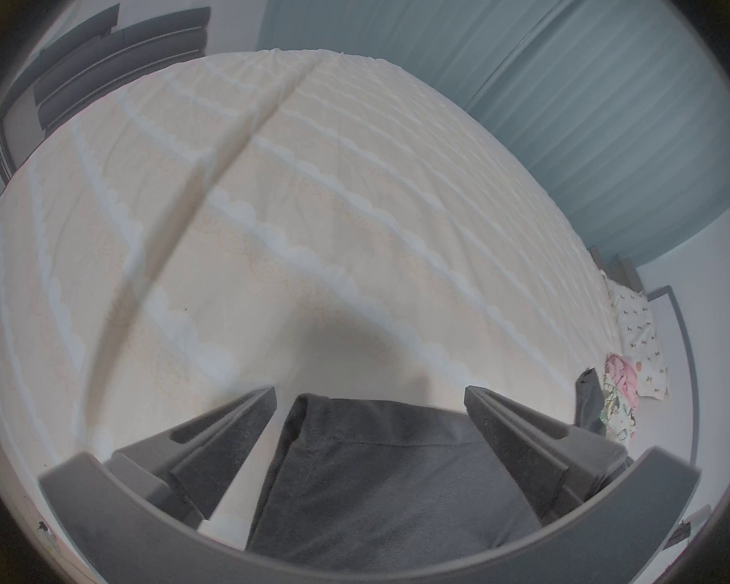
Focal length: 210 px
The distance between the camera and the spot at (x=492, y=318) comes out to 18.3 cm.
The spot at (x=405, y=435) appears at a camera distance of 10.3 cm.
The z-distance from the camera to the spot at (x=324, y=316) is 12.1 cm.
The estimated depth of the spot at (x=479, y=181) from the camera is 31.0 cm.
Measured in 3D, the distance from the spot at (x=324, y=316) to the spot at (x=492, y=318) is 16.2 cm.
